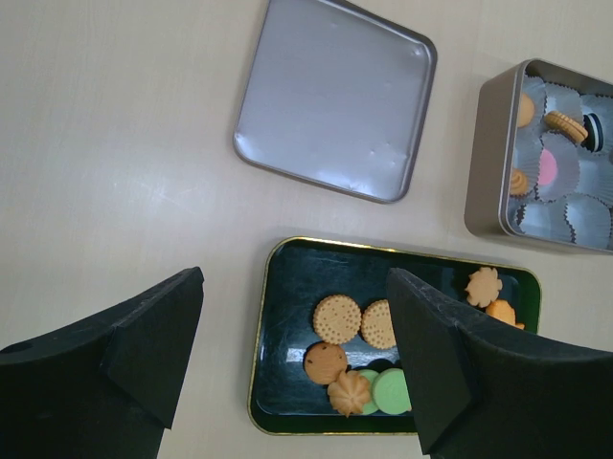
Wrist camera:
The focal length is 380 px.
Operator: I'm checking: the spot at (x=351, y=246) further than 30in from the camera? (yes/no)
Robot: no
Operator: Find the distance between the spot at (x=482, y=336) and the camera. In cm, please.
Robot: 7.9
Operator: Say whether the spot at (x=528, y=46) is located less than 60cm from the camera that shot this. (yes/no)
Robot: yes
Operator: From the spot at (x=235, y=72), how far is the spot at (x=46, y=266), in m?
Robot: 0.236
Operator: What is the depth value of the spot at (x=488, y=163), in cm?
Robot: 38.5
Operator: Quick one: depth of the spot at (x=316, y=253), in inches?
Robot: 14.5
